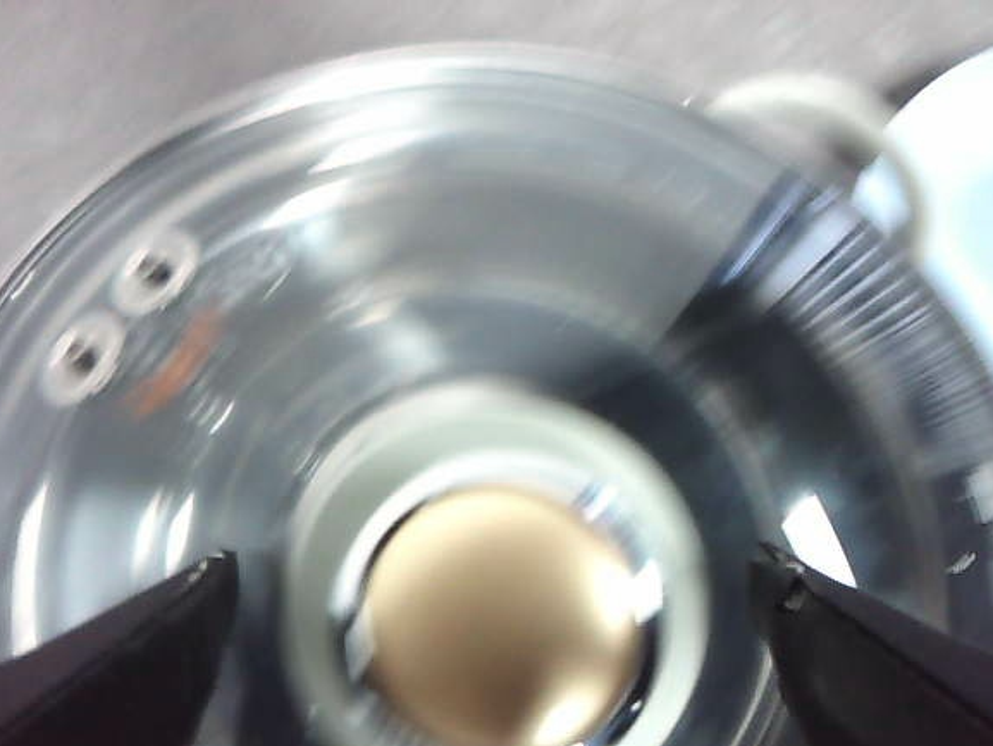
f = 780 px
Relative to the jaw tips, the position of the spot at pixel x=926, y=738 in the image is lower.
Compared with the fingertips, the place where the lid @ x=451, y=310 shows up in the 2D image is higher.
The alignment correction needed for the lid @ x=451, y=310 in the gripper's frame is 11 mm to the left and 27 mm up.
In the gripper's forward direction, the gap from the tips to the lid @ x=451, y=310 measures 81 mm.
